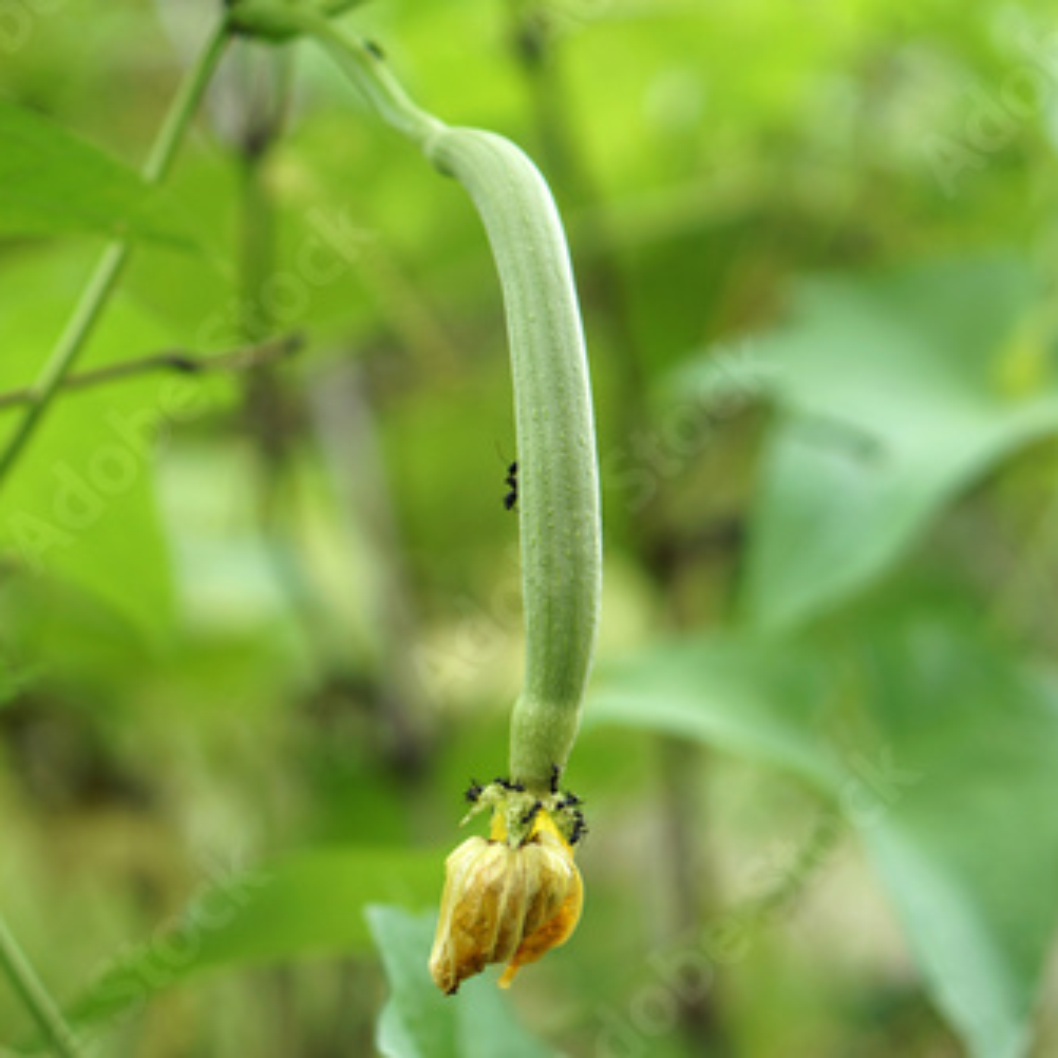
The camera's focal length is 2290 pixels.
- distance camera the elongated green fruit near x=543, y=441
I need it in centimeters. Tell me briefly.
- Close to 29.0cm.
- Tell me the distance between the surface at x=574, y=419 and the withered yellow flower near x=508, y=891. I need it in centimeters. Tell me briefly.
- Around 6.3cm, point to point.
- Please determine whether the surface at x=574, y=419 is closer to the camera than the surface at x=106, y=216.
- Yes.
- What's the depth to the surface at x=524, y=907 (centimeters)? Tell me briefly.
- Approximately 30.3cm.
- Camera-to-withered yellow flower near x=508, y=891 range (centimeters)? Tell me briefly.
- Roughly 30.2cm.
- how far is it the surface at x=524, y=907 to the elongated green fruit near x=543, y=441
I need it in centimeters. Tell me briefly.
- Roughly 6.3cm.
